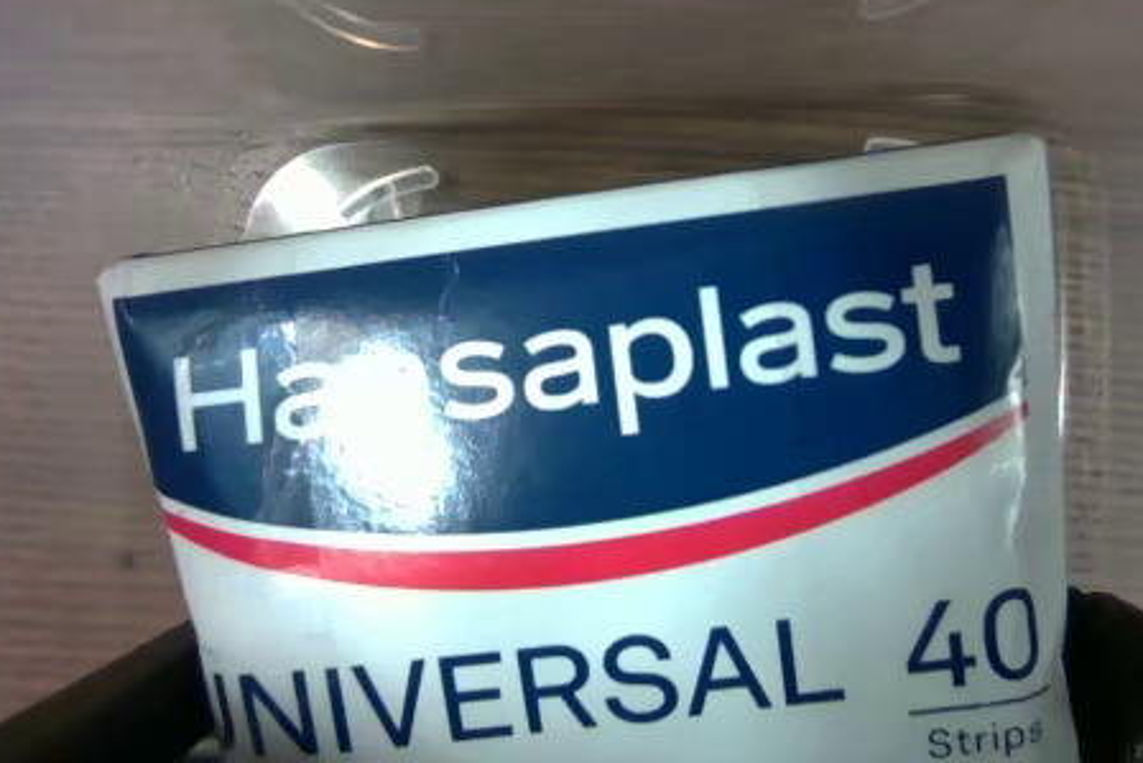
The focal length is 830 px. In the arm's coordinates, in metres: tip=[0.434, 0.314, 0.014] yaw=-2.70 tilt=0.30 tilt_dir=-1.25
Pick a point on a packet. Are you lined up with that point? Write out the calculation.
Packet: at (605, 450)
Going straight down, the gripper lands at: (695, 625)
Gap right in the image ≈ -0.008 m
Gap up in the image ≈ 0.028 m
Image right, in the arm's axes = (cos(yaw), sin(yaw)) = (cos(-2.70), sin(-2.70)) = (-0.904, -0.427)
Image up, in the arm's axes = (-sin(yaw), cos(yaw)) = (0.427, -0.904)
Move = gap right * image right + gap up * image up = -0.008 * (-0.904, -0.427) + 0.028 * (0.427, -0.904) = (0.019, -0.022) m
New position = tip + move = (0.434, 0.314) + (0.019, -0.022) = (0.453, 0.292) m
Distance to move = sqrt(0.019^2 + (-0.022)^2) = 0.029 m
Lined up (within 0.02 m)? 0.029 >= 0.02, so no
